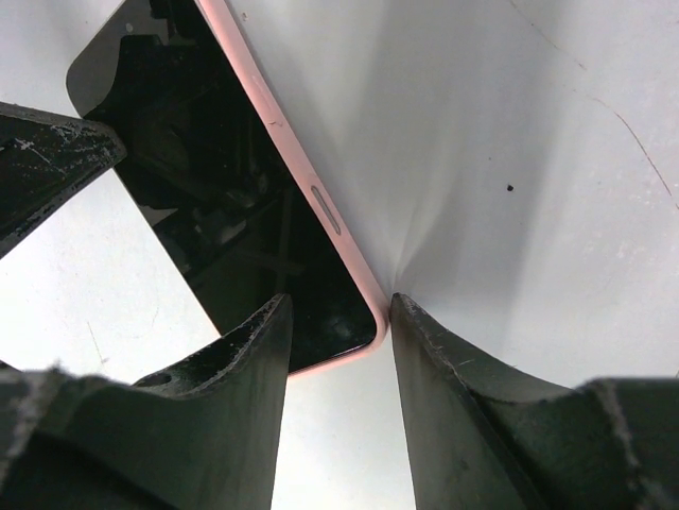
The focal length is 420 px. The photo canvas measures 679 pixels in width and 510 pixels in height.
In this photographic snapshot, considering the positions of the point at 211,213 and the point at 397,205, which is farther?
the point at 211,213

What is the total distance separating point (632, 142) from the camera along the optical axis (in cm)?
11.2

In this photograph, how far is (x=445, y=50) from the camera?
12.5 centimetres

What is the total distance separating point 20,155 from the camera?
13.3 cm

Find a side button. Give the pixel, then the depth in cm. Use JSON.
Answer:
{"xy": [326, 209], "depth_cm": 15.3}

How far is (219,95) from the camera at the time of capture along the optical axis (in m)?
0.152

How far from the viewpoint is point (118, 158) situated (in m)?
0.167

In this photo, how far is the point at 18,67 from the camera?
0.206 metres

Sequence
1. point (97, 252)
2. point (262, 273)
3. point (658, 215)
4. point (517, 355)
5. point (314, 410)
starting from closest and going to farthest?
point (658, 215) < point (517, 355) < point (262, 273) < point (314, 410) < point (97, 252)

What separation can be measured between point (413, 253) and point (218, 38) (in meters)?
0.101

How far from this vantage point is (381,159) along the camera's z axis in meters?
0.143

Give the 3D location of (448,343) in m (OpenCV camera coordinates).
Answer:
(0.025, 0.021, 0.097)

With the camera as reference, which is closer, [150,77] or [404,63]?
[404,63]

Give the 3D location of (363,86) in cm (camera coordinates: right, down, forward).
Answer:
(0.8, -5.5, 13.8)

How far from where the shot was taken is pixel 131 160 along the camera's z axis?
0.174m

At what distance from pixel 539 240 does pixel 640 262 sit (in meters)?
0.028

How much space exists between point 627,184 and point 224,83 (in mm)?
133

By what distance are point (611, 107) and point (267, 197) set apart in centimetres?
11.1
